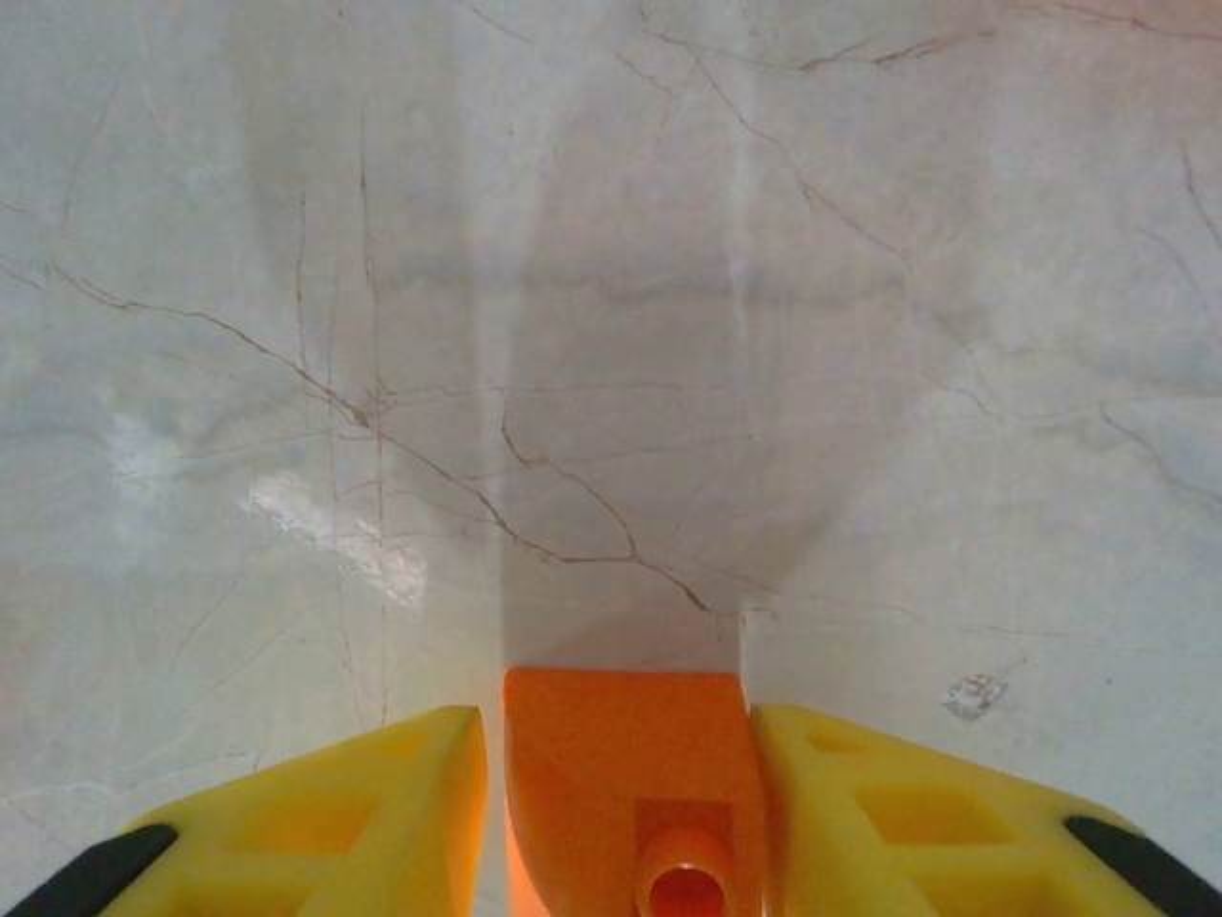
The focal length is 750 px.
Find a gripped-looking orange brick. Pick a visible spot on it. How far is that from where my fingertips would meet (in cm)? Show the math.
Where the fingertips would meet: pixel (614, 744), depth ≈ 9.3 cm
Gripped-looking orange brick: pixel (621, 767), depth ≈ 8.4 cm
Forward = object depth - fingertip depth = 8.4 - 9.3 = -0.9 cm
Right of the fingertips ≈ 0.1 cm
Down from the fingertips ≈ -0.1 cm
Straight-line distance = √(forward² + right² + down²) = √((-0.9)² + 0.1² + (-0.1)²) = 0.9 cm
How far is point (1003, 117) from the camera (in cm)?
8.7
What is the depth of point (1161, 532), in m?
0.093
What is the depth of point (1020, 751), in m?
0.099
